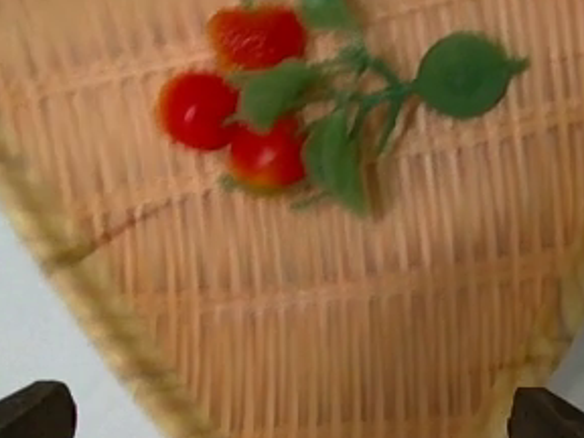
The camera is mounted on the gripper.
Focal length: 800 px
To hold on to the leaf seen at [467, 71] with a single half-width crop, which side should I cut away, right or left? left
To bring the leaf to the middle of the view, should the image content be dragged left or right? left
